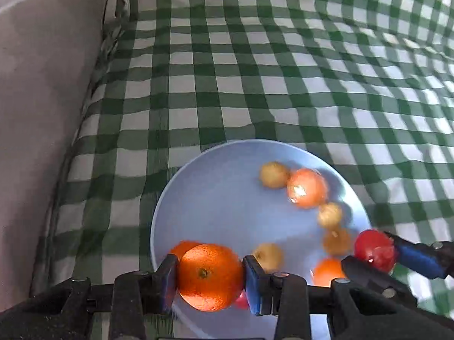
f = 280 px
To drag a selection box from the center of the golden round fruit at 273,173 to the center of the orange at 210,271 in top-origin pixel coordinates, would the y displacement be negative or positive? positive
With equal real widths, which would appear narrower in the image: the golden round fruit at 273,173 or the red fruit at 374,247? the golden round fruit
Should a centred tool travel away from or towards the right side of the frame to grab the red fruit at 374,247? towards
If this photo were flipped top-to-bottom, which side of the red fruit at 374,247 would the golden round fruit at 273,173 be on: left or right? left
